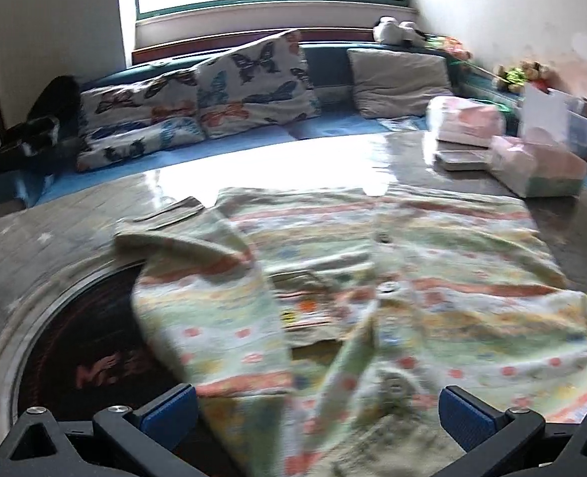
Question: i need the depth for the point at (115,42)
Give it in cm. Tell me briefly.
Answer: Maybe 161.5 centimeters.

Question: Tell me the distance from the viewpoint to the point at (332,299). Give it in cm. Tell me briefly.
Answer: The point at (332,299) sits about 26.6 centimeters away.

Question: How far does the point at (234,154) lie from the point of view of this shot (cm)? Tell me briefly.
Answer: The camera is 52.7 centimeters from the point at (234,154).

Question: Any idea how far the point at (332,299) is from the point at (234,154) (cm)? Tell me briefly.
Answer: Around 32.9 centimeters, point to point.

